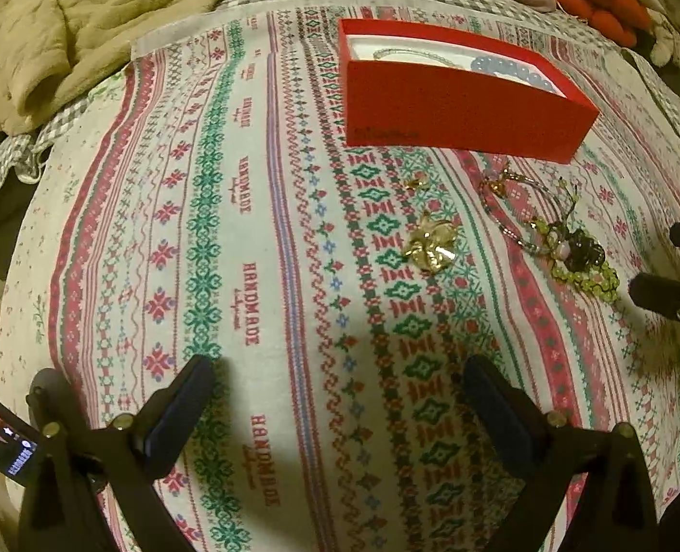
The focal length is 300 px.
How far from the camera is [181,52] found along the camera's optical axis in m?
0.25

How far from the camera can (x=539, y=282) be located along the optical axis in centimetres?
13.2

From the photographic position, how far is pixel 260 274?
137mm

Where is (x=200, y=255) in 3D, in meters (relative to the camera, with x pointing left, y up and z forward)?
(0.072, 0.011, 0.141)

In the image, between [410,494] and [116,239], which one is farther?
[116,239]

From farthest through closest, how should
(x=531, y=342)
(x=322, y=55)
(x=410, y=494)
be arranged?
(x=322, y=55) → (x=531, y=342) → (x=410, y=494)

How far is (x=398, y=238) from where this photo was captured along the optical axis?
0.14 meters

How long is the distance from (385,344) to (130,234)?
16.7 cm

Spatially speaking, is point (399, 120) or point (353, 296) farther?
point (399, 120)

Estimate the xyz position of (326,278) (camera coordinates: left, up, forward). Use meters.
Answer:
(0.006, -0.001, 0.135)

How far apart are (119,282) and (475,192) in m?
0.22

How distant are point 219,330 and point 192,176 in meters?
0.10

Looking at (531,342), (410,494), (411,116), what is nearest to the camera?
(410,494)

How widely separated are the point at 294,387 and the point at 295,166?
0.12 metres

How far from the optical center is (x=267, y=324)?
0.13 m

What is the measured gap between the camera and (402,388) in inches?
4.34

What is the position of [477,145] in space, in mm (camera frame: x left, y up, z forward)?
(-90, 86, 166)

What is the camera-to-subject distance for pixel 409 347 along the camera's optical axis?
4.65 inches

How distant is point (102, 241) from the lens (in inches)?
6.39

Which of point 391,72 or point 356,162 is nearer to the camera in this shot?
point 391,72

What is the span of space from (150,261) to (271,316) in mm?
81

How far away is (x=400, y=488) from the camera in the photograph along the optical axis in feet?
0.30

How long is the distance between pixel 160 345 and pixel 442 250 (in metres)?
0.14
